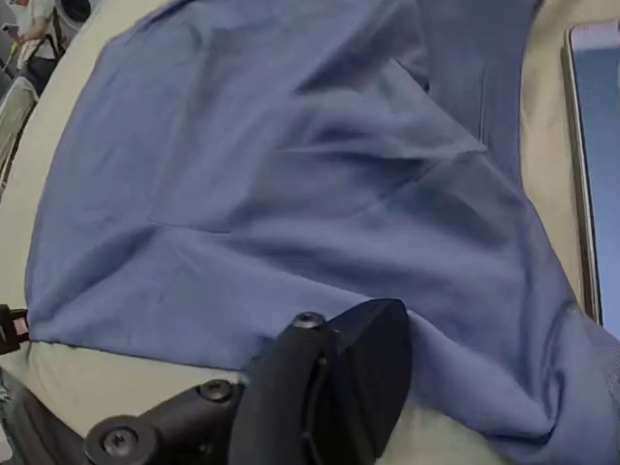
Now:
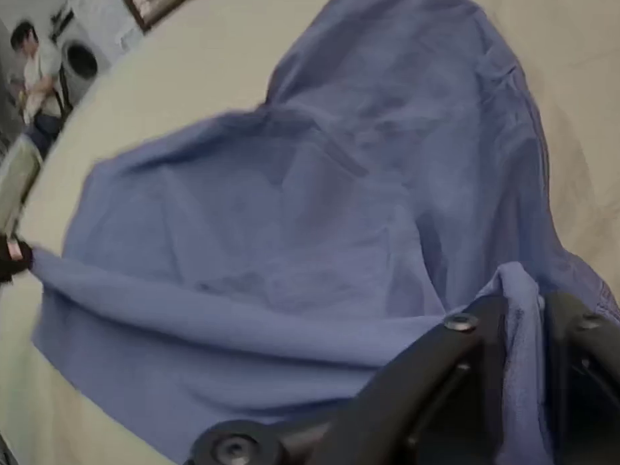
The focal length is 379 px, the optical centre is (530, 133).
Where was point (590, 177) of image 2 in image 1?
out of view
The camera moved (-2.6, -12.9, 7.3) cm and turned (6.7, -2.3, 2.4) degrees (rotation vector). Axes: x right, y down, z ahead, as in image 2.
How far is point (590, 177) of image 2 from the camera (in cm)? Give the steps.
Same point in image 1: out of view, so can't triangulate
Estimated depth ≈ 18.8 cm
